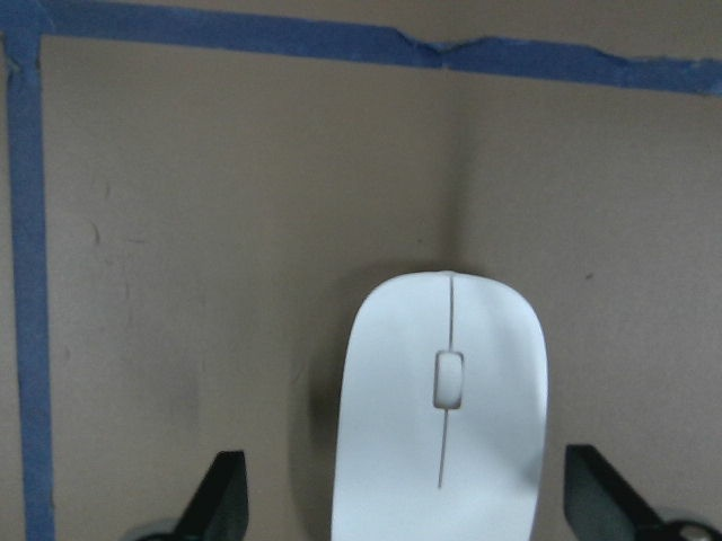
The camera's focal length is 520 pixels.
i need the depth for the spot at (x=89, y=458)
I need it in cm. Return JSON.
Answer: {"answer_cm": 17.2}
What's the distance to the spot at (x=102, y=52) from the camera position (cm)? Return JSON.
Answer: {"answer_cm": 14.5}
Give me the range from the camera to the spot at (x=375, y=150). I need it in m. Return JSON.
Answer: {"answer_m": 0.151}
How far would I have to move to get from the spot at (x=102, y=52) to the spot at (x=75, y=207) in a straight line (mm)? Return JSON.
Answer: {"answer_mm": 45}
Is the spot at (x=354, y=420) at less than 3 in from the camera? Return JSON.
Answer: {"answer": false}
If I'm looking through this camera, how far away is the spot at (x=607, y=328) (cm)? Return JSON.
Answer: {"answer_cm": 16.2}
